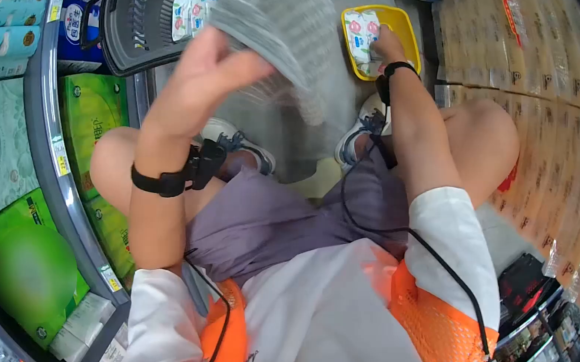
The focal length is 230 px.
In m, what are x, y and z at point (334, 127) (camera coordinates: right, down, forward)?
(0.146, -0.175, 0.724)

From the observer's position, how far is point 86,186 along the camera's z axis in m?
0.441

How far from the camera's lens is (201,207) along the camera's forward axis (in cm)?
36.5

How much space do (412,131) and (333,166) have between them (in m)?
0.430

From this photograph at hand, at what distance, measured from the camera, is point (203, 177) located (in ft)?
0.901

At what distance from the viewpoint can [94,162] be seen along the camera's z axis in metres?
0.264

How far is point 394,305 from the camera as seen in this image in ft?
0.724

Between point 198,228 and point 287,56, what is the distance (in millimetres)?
324

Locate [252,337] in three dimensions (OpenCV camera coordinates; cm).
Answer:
(-4.1, 18.6, 22.0)

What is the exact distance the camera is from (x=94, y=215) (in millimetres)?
469

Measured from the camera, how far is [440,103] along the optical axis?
1.807ft

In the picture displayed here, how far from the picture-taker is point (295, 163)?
749mm

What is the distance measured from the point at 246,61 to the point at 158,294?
28.6 cm

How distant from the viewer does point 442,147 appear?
10.28 inches

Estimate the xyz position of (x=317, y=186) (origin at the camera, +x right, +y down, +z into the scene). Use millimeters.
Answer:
(75, 15, 629)
